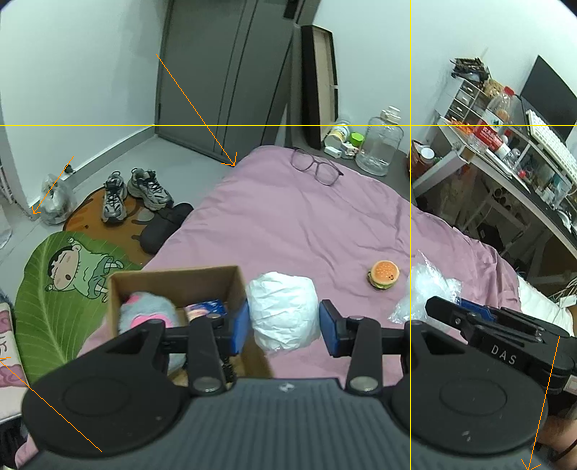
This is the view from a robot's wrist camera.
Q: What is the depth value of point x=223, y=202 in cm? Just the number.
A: 50.4
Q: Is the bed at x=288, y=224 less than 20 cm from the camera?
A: Nope.
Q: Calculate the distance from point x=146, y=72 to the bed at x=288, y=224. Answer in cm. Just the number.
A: 130.2
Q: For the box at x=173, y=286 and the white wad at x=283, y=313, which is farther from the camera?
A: box
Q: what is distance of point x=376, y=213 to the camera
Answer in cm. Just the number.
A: 62.1
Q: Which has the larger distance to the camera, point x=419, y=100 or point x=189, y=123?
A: point x=189, y=123
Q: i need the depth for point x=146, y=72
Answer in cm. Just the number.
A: 110.0
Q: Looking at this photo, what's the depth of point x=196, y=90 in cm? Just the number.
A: 121.8
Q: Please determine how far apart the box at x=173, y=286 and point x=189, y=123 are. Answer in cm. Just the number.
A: 134.7
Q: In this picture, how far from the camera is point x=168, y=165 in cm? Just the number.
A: 131.6
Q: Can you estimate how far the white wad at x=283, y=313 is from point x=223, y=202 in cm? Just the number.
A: 40.3
